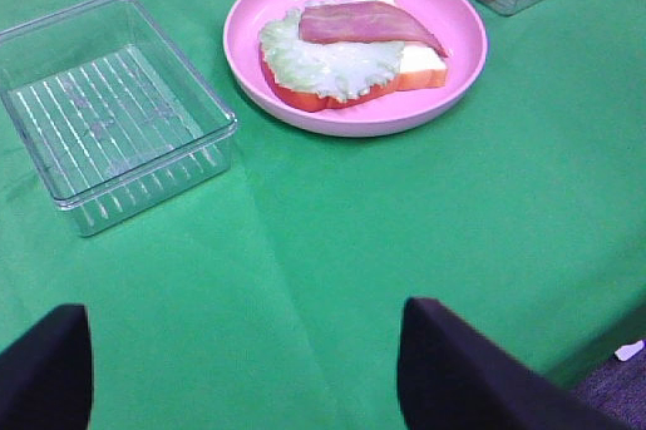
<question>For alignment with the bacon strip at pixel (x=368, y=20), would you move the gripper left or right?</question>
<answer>right</answer>
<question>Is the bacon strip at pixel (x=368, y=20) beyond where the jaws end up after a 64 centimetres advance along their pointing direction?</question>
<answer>No.</answer>
